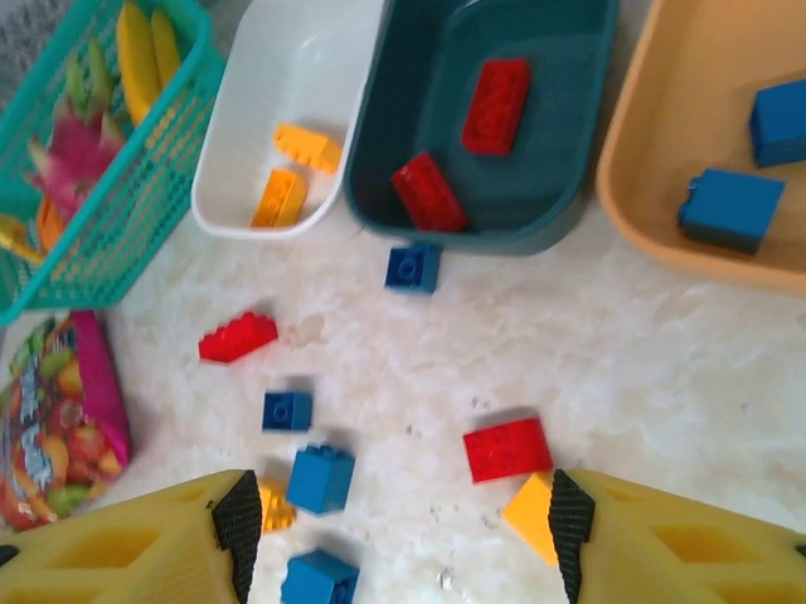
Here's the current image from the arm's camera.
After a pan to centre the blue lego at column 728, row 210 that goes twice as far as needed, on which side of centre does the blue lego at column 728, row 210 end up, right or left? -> left
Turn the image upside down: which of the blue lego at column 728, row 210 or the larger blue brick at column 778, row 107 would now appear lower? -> the larger blue brick
